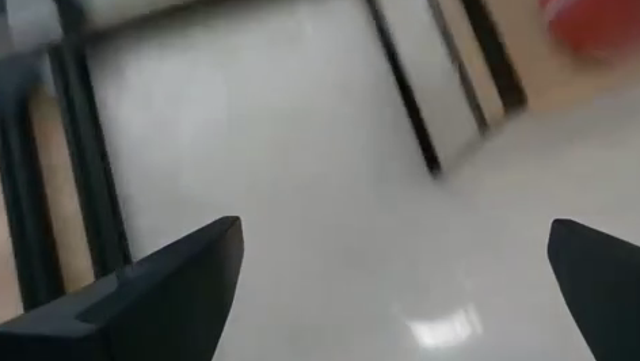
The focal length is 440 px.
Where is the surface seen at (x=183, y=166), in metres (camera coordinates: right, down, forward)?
(-0.120, -0.013, 0.400)

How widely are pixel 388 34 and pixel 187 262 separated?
35.7 centimetres

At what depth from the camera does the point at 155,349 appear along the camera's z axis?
2.81 inches

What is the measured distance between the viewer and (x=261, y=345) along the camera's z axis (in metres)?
0.381

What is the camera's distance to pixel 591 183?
36.8 cm

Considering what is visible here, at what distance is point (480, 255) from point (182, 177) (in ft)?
0.884

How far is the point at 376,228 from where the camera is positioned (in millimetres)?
381

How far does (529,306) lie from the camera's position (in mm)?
361

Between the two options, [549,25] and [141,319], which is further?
[549,25]

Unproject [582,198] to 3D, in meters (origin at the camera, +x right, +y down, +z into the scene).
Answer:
(0.231, 0.016, 0.367)

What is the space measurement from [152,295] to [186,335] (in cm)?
1.5

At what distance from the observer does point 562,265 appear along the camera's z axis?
0.324 ft

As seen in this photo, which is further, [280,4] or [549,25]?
[280,4]

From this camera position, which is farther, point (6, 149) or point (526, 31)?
point (6, 149)

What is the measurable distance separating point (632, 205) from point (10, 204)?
51.0 centimetres

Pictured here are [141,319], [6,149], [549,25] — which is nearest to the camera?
[141,319]

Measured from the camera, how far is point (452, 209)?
37.7 cm

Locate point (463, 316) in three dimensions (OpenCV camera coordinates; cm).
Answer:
(12.1, 11.5, 36.7)

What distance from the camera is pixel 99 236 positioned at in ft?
1.171

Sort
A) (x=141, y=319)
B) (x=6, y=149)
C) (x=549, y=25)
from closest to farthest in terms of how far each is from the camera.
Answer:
1. (x=141, y=319)
2. (x=549, y=25)
3. (x=6, y=149)

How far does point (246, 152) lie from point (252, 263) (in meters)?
0.097

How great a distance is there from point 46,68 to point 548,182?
1.405ft

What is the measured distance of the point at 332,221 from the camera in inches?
15.17
